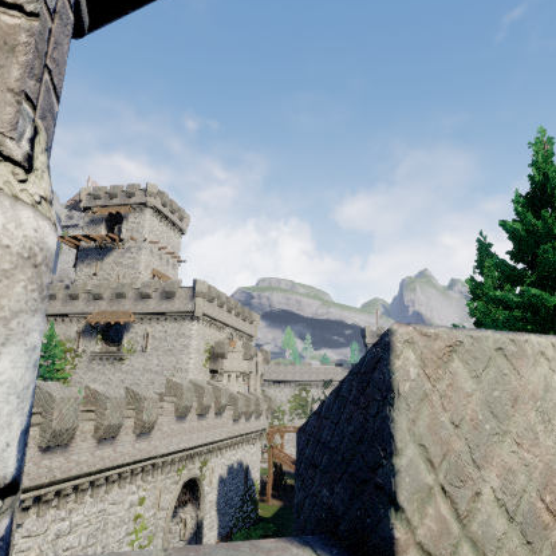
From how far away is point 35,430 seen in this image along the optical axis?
15.5m

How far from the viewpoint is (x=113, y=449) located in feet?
64.5

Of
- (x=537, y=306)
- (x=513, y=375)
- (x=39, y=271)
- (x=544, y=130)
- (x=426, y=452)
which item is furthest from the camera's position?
(x=544, y=130)

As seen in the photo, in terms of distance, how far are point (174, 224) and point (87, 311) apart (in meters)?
20.2

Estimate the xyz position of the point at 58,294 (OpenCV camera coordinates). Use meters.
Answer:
(-25.53, 2.06, 51.75)

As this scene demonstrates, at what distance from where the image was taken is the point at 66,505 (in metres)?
17.2

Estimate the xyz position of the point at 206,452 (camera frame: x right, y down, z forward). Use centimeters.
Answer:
(-492, 1234, 3005)

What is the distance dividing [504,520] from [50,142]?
211cm

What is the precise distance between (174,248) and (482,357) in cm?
6610

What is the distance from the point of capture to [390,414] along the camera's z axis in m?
1.69

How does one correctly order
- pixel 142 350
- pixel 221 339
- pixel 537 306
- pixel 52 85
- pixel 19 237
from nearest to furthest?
pixel 19 237 < pixel 52 85 < pixel 537 306 < pixel 142 350 < pixel 221 339

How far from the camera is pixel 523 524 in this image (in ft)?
5.56

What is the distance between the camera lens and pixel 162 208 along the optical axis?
203 feet

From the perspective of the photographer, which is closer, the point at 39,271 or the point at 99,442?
the point at 39,271

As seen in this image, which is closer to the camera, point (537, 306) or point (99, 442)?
point (537, 306)

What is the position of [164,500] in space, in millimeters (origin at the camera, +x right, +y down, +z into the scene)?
(-6483, 12855, 24595)

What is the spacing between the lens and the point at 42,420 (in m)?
15.8

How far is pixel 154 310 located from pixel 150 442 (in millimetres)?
26989

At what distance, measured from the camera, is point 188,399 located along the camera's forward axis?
25.7 metres

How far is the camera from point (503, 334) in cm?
193

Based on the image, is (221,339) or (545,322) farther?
(221,339)

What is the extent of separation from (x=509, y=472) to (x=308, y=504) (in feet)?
3.73

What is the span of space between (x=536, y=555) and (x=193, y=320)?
46.8 metres
